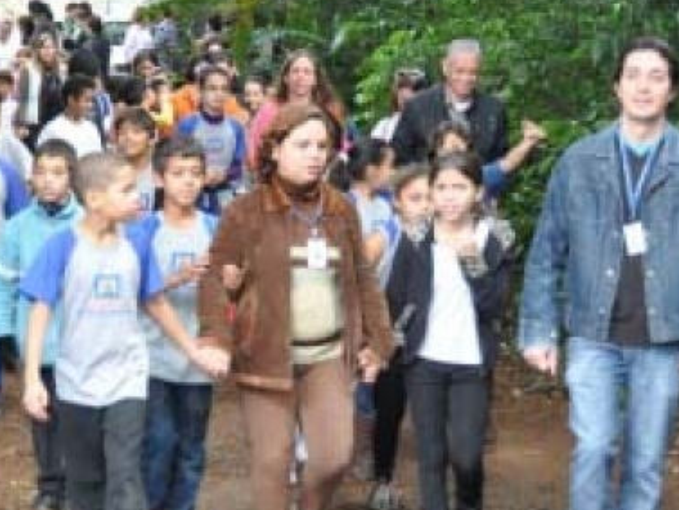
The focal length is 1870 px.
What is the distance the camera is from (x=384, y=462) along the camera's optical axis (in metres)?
7.97

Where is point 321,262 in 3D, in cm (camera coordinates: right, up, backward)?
(-6, -3, -672)

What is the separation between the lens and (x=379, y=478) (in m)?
8.00

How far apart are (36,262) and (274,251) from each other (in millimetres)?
847

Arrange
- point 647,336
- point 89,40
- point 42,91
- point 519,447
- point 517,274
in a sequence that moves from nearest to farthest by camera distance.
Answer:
point 647,336
point 519,447
point 517,274
point 42,91
point 89,40

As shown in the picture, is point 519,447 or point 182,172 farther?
point 519,447

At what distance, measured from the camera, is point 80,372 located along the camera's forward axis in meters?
6.35

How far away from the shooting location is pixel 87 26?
22419mm

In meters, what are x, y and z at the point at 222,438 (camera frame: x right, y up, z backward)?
(-0.59, -0.93, -9.46)

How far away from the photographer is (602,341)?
6.33m

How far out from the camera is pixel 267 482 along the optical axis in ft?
22.1

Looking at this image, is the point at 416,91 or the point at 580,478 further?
the point at 416,91

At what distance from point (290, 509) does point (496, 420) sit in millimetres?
2476

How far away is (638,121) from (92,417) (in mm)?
2104

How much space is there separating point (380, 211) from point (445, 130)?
0.56 metres

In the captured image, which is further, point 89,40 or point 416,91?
point 89,40

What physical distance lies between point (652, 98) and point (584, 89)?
3.64 metres

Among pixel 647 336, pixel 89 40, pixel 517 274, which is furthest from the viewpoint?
pixel 89 40

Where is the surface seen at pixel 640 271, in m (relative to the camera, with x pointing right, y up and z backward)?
(1.00, -0.05, -6.29)

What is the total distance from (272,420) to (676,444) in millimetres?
3234

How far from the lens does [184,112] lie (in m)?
14.7

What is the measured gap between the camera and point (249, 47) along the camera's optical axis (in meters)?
15.7

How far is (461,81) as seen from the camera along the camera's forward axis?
30.8ft
